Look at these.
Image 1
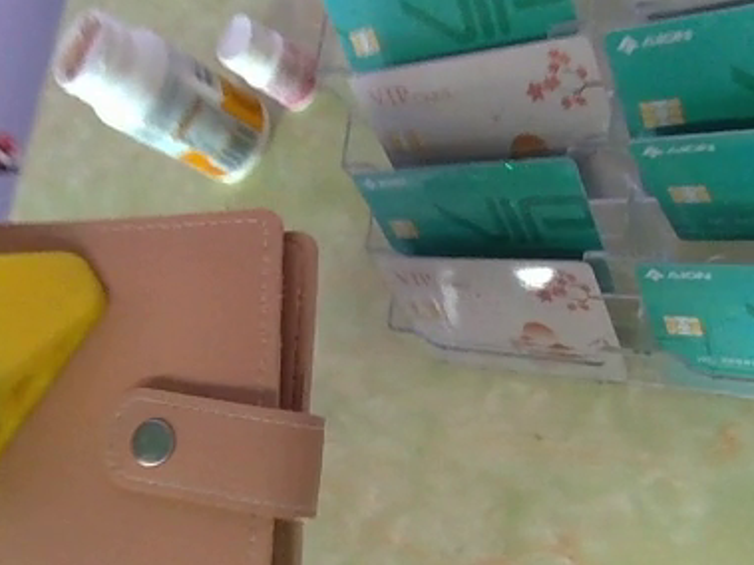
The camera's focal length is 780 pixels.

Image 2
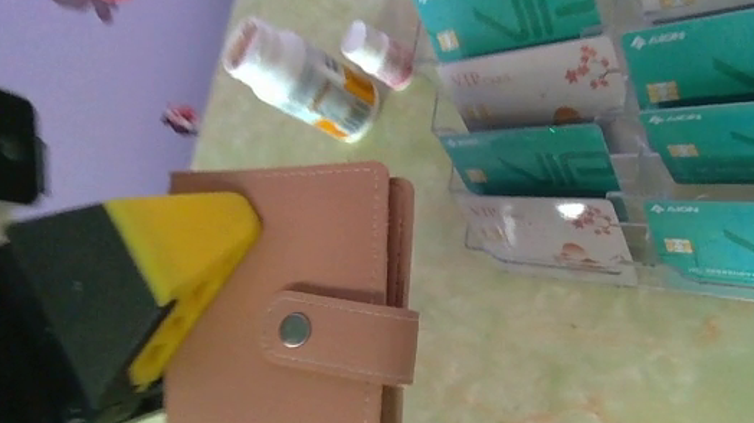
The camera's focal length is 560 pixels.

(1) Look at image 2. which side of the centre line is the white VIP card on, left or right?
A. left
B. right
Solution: B
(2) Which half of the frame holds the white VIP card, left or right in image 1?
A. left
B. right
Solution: B
